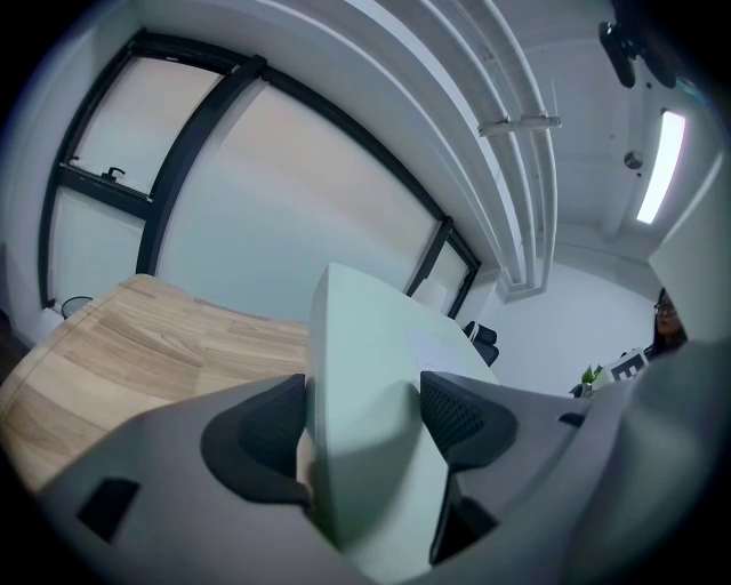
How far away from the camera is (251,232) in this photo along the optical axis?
2.401 feet

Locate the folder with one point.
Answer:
[367,376]

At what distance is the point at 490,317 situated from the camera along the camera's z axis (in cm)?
213.7

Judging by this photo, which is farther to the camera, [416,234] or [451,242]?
[451,242]

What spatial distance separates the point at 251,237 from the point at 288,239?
18.4 cm

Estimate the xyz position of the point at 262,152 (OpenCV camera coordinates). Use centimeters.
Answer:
(-50.0, -67.4, 61.8)

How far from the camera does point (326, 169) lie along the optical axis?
801mm

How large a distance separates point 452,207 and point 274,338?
1.373m

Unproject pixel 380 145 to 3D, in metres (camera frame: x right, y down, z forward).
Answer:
(0.086, -0.877, 0.844)

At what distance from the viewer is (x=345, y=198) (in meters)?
0.913

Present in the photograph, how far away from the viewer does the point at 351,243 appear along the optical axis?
3.371ft

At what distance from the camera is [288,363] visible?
39.0 centimetres

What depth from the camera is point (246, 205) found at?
0.675 metres

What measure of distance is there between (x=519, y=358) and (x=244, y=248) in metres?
3.215

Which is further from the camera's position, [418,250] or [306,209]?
[418,250]

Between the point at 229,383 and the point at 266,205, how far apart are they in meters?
0.800

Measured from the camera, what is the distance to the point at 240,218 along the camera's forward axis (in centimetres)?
68.3

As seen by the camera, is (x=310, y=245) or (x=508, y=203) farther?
(x=508, y=203)
